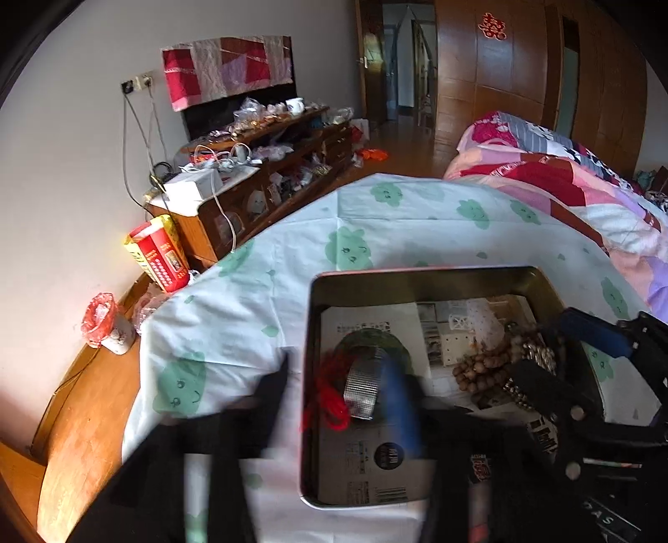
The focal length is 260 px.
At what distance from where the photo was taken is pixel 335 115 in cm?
146.5

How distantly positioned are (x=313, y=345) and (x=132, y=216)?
1281 millimetres

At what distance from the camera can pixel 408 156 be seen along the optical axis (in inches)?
84.24

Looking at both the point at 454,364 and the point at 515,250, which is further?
the point at 515,250

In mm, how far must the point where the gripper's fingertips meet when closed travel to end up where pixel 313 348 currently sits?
33

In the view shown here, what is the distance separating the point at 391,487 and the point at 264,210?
1262 millimetres

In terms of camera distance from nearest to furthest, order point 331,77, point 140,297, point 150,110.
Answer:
point 150,110 → point 140,297 → point 331,77

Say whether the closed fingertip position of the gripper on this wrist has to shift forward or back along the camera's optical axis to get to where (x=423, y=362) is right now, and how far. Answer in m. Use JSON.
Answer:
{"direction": "forward", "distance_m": 0.044}

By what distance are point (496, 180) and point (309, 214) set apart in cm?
46.4

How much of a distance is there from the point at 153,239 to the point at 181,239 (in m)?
0.166

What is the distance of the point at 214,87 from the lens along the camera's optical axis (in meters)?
0.859

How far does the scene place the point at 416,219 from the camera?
28.7cm

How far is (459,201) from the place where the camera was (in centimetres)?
31.1

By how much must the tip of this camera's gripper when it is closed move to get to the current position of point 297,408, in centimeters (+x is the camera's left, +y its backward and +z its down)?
(2.6, -2.8, 4.7)

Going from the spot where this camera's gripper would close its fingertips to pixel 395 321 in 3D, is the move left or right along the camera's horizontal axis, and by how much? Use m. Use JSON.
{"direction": "right", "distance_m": 0.047}

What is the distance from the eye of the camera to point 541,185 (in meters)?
0.503

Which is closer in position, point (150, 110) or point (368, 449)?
point (368, 449)

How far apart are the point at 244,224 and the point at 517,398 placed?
1.158 m

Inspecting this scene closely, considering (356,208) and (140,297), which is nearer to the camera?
(356,208)

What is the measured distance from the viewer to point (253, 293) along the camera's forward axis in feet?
0.727

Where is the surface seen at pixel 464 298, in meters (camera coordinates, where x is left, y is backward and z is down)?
(-0.114, -0.209, 0.010)

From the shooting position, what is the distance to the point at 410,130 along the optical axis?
2.962 metres

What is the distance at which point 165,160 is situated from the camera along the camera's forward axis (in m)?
0.947

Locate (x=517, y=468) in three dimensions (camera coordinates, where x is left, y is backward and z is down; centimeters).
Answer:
(-5.6, -5.0, 5.6)

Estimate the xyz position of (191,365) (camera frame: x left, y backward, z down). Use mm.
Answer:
(113, -170, 61)

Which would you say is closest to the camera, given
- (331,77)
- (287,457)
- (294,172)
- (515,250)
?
(287,457)

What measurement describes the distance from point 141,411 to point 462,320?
27.0cm
